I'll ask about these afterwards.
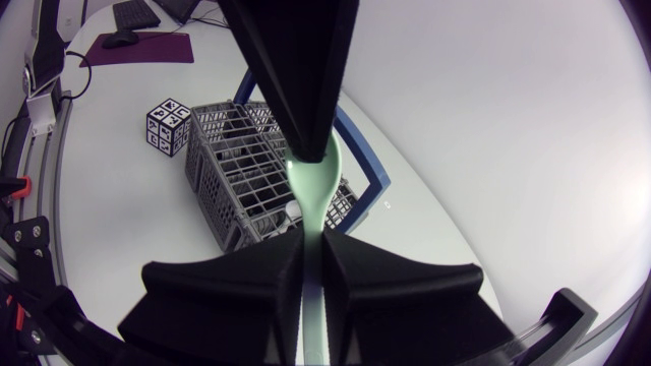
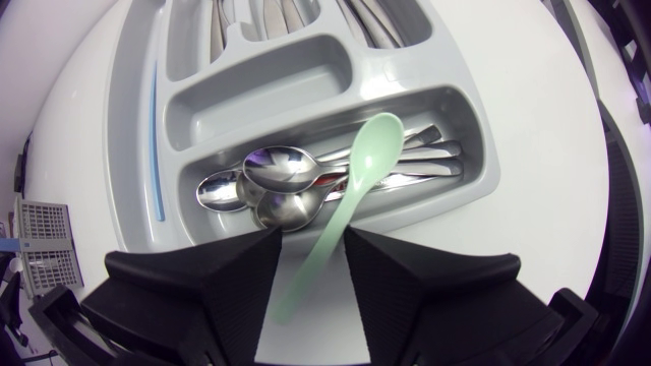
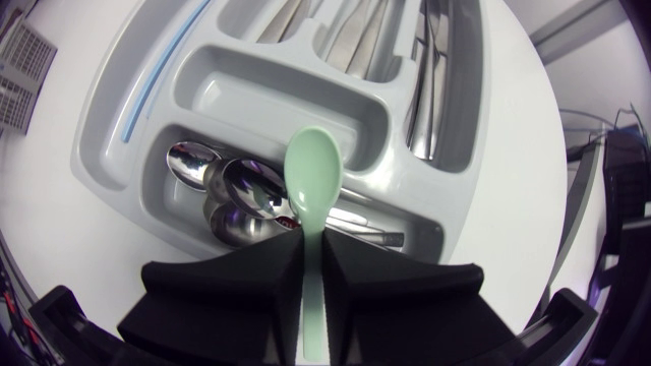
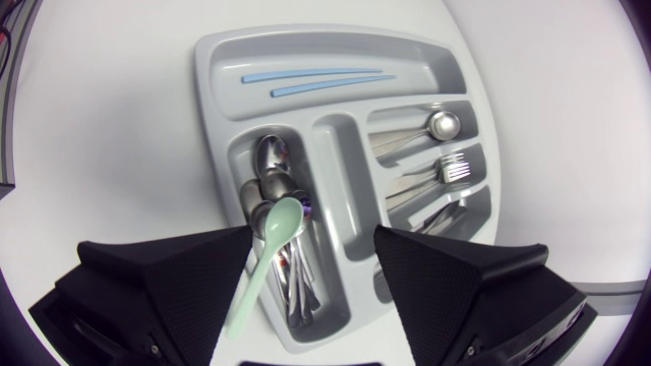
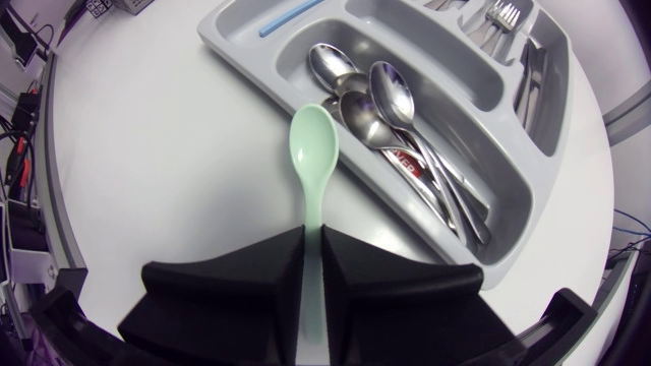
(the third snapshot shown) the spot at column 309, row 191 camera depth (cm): 9.7
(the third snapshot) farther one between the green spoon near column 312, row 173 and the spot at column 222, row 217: spot at column 222, row 217
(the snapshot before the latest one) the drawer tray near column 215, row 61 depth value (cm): 16.9
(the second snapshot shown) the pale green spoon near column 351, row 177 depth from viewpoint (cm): 15.3
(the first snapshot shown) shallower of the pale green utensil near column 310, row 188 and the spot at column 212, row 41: pale green utensil near column 310, row 188
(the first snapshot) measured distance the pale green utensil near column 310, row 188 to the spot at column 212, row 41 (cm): 81.4
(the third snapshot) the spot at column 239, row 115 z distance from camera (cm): 14.4
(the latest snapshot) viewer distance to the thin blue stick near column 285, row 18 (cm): 17.4
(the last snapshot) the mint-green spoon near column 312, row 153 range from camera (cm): 10.4
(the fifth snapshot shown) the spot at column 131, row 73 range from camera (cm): 18.2
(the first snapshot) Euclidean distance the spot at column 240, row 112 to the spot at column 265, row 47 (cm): 23.3
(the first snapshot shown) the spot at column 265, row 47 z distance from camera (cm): 7.4
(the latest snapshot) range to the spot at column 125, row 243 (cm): 13.8
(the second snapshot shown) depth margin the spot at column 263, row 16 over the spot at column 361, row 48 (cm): 6.0
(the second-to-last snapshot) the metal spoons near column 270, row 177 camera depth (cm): 18.9
